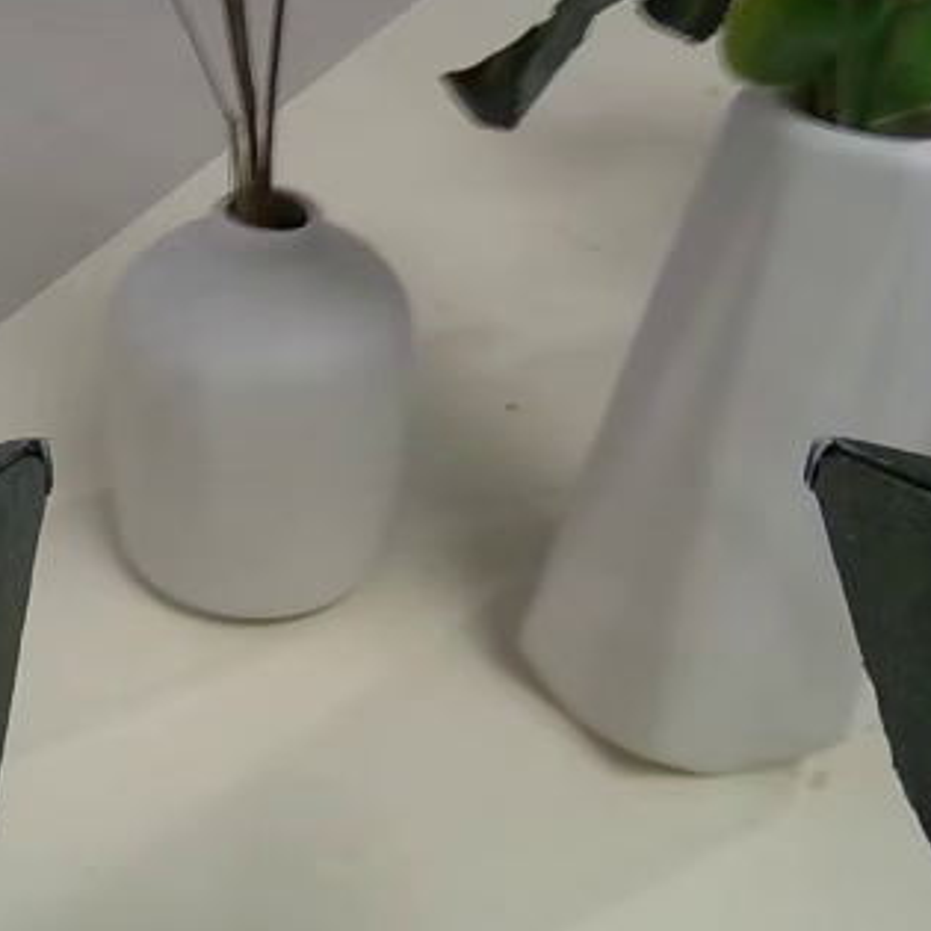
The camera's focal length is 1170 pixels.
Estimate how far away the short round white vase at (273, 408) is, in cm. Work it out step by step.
True size ~ 6.9 cm
Opposite edges: (107, 400), (405, 416)
Apparent size = sqrt((405 - 107)**2 + (416 - 400)**2) = 298 px
Depth = focal length * true size / apparent size = 1170 * 6.9 / 298 = 27.1 cm
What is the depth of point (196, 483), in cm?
26.4
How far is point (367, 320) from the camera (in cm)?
25.5
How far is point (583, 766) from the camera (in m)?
0.260
